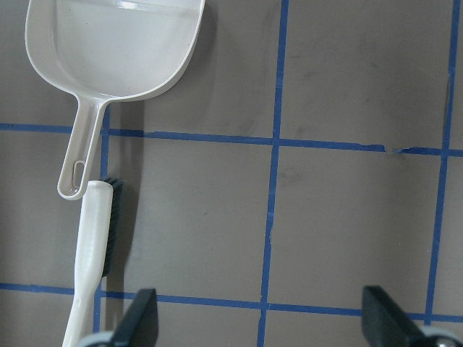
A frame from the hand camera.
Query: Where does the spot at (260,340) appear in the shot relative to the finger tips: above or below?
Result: below
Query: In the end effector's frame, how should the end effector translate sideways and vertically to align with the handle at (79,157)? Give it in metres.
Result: left by 0.203 and up by 0.052
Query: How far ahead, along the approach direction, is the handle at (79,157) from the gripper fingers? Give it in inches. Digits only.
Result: 10.1
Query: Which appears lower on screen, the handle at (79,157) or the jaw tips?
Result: the jaw tips
